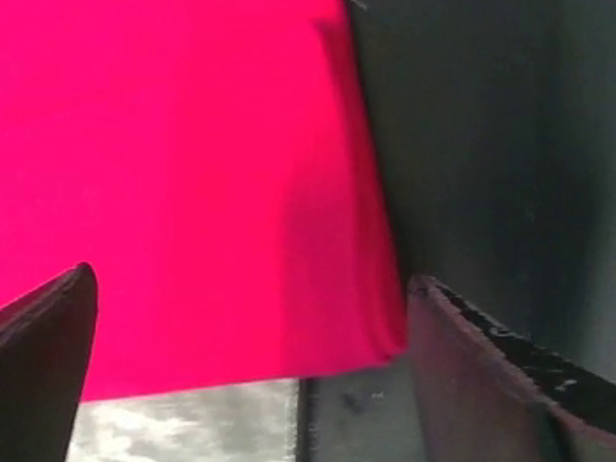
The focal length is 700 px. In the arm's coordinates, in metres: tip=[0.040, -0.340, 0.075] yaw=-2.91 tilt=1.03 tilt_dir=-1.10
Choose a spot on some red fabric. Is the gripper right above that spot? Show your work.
Red fabric: pixel (29, 34)
Spot straight below the gripper: (328, 286)
Gap right in the picture ≈ -0.118 m
Gap up in the picture ≈ 0.092 m
Picture right, in the arm's axes = (cos(yaw), sin(yaw)) = (cos(-2.91), sin(-2.91)) = (-0.973, -0.230)
Picture up, in the arm's axes = (-sin(yaw), cos(yaw)) = (0.230, -0.973)
Move = gap right × picture right + gap up × picture up = -0.118 × (-0.973, -0.230) + 0.092 × (0.230, -0.973) = (0.136, -0.062) m
Goal = tip + move = (0.040, -0.340) + (0.136, -0.062) = (0.176, -0.402) m
Length of the move = √(0.136² + (-0.062)²) = 0.149 m
Lined up (within 0.02 m)? 0.149 ≥ 0.02, so no
